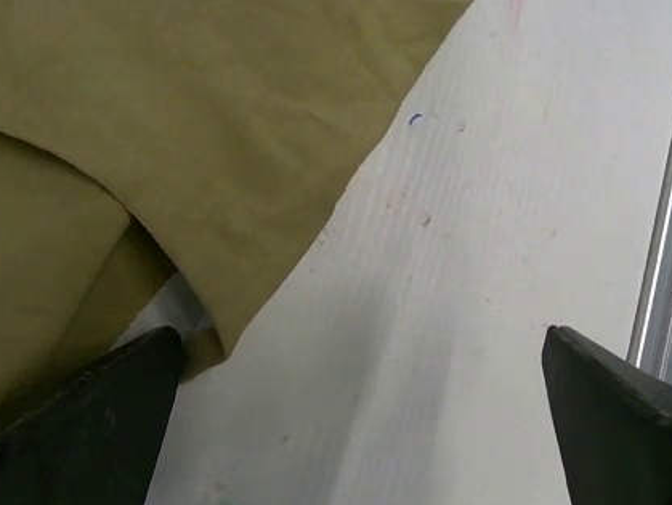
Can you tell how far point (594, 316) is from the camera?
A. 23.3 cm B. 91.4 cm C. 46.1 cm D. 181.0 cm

A.

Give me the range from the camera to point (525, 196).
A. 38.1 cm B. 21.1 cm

B.

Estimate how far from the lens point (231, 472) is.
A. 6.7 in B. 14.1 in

A.

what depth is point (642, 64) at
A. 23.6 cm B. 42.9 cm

A.

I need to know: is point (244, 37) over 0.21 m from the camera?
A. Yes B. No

B.

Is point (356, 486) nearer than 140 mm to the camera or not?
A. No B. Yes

A.

